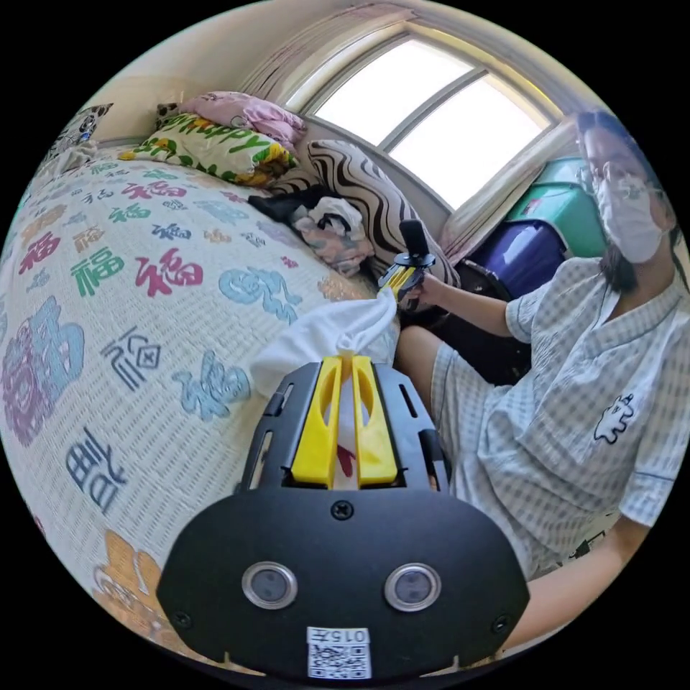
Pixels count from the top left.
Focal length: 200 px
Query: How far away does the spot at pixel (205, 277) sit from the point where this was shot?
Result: The depth is 27.0 centimetres.
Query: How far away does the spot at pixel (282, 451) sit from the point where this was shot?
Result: The depth is 6.6 centimetres.
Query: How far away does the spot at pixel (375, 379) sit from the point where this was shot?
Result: The depth is 10.4 centimetres.
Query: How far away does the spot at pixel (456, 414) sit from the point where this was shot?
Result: The depth is 41.5 centimetres.
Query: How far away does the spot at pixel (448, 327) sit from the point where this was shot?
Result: The depth is 73.8 centimetres.
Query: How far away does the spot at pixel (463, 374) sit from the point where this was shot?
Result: The depth is 47.2 centimetres.
